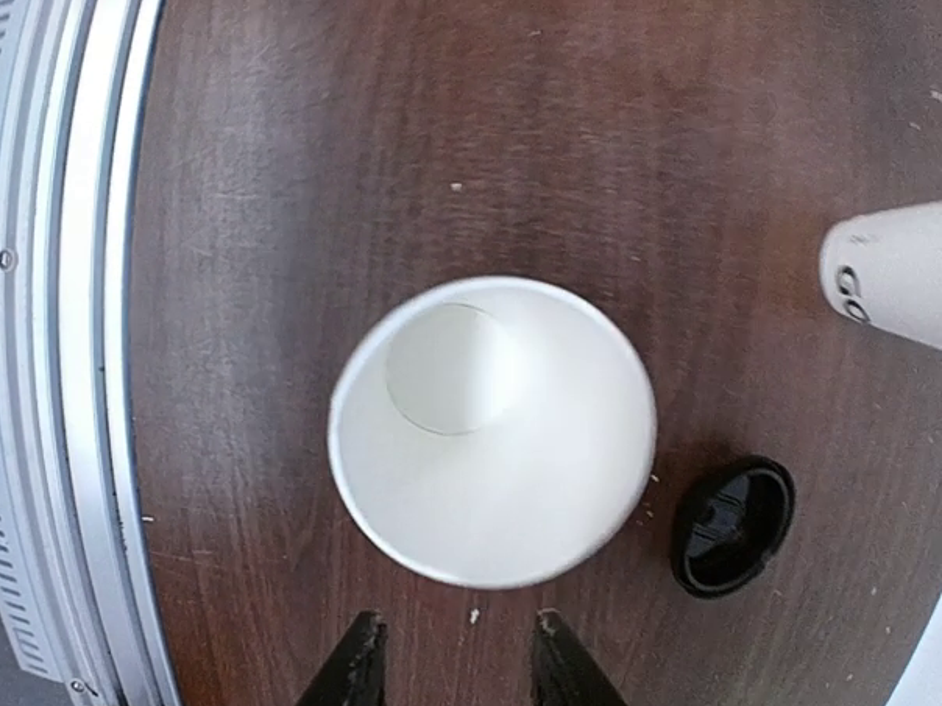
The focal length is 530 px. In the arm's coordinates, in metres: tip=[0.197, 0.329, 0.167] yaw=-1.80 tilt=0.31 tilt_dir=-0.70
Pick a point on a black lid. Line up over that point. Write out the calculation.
Black lid: pixel (735, 513)
Spot straight below the gripper: (425, 499)
Gap right in the picture ≈ 0.188 m
Gap up in the picture ≈ -0.068 m
Picture right, in the arm's axes = (cos(yaw), sin(yaw)) = (cos(-1.80), sin(-1.80)) = (-0.227, -0.974)
Picture up, in the arm's axes = (-sin(yaw), cos(yaw)) = (0.974, -0.227)
Move = gap right × picture right + gap up × picture up = 0.188 × (-0.227, -0.974) + (-0.068) × (0.974, -0.227) = (-0.109, -0.168) m
Goal = tip + move = (0.197, 0.329) + (-0.109, -0.168) = (0.088, 0.161) m
Distance to move = √((-0.109)² + (-0.168)²) = 0.200 m
Lined up already (within 0.02 m)? 0.200 ≥ 0.02, so no
